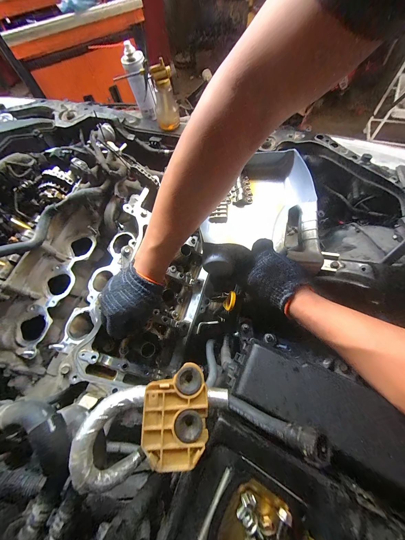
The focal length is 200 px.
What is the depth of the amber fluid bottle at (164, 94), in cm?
58.9
